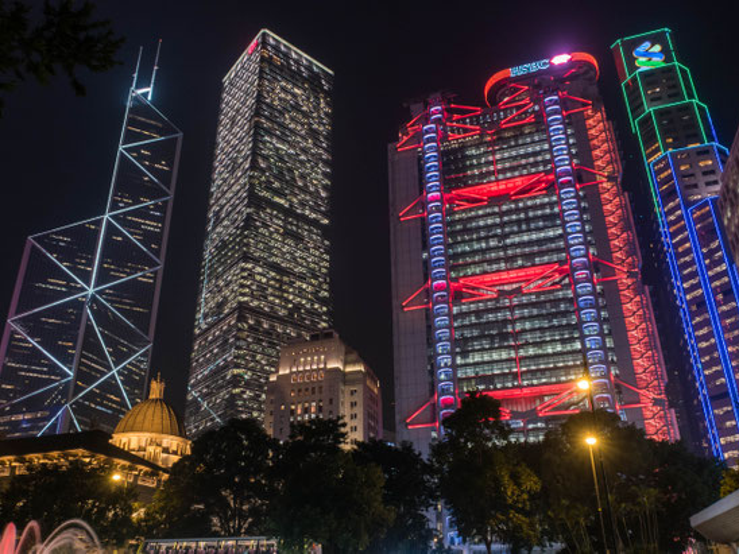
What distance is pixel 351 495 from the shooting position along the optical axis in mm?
54130

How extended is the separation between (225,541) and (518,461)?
92.0ft

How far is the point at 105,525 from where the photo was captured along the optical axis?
53134mm

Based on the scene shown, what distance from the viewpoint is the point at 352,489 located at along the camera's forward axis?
5441cm

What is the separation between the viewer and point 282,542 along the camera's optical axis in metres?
50.9

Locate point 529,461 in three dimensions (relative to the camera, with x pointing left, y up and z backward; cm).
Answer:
(-1711, -1978, -6486)

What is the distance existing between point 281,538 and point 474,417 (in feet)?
66.8

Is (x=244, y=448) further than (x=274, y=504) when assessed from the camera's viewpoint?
Yes

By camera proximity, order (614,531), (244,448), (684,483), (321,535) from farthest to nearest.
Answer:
(244,448), (684,483), (321,535), (614,531)

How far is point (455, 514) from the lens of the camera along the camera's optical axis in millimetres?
57617

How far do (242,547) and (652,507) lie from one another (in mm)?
34009

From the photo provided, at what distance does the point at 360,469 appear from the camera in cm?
5703

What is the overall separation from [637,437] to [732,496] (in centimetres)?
4765

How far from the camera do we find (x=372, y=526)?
57340 mm

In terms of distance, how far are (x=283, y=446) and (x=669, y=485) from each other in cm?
4064

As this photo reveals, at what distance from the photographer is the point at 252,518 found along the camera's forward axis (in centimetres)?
6806

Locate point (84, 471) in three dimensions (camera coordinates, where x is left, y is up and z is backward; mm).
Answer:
(26215, -17860, -55899)

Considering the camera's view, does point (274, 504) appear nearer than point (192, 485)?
Yes

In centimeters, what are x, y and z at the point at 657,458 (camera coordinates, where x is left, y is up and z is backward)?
(-3109, -1966, -6536)

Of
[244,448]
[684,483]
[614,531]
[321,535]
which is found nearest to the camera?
[614,531]

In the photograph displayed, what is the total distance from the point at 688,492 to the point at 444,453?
24.2 metres

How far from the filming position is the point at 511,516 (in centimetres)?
5285

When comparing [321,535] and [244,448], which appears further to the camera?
[244,448]
